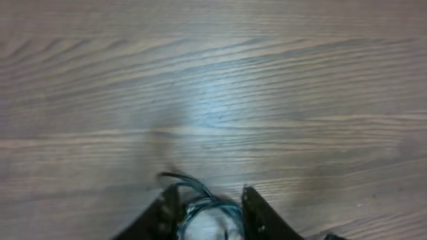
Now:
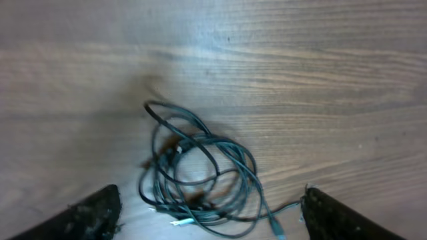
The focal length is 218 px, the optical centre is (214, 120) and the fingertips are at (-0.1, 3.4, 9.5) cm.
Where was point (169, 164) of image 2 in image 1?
[180, 229]
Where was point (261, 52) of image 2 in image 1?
[249, 126]
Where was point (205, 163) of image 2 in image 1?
[212, 224]
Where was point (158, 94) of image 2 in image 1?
[162, 167]
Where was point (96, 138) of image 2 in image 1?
[108, 211]
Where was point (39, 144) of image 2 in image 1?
[55, 220]
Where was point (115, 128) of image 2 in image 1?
[124, 200]
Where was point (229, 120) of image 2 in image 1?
[228, 186]
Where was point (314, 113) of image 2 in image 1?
[306, 176]
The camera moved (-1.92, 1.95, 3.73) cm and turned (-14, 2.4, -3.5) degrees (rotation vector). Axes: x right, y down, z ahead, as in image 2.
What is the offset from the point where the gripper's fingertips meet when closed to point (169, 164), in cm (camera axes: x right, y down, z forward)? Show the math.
In image 1: (180, 229)
Lens distortion: small
With the camera's turn undone = (180, 229) rotated by (14, -2.4, 3.5) degrees = (169, 167)
Disparity in y = 167 − 164 = 3 px, too small to triangulate
Estimated depth ≈ 27.6 cm
Right of the camera = (x − centre x) × depth / focal length = (169 − 214) × 27.6 / 218 = -5.7 cm
Down from the camera = (y − centre y) × depth / focal length = (164 − 120) × 27.6 / 218 = 5.6 cm
Offset = (right, down, depth) − fingertips = (-5.7, 5.6, 27.6) − (-0.1, 3.4, 9.5) = (-5.6, 2.2, 18.1) cm
Is that point where the fingertips would close? no
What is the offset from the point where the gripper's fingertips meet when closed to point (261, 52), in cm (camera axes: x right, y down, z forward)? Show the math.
In image 1: (249, 126)
Lens distortion: small
With the camera's turn undone = (249, 126) rotated by (14, -2.4, 3.5) degrees = (242, 74)
Disparity in y = 74 − 52 = 22 px
Pixels from centre = 74 − 120 = -46 px
Depth = (focal length × move down − pixels from centre × move ahead) / disparity = (218 × 1.95 − (-46) × 3.73) / 22 = (425.1 − (-171.58)) / 22 = 596.68 / 22 = 27.1 cm
Right of the camera = (x − centre x) × depth / focal length = (261 − 214) × 27.1 / 218 = 5.8 cm
Down from the camera = (y − centre y) × depth / focal length = (52 − 120) × 27.1 / 218 = -8.5 cm
Offset = (right, down, depth) − fingertips = (5.8, -8.5, 27.1) − (-0.1, 3.4, 9.5) = (5.9, -11.9, 17.6) cm
Is that point where the fingertips would close? no
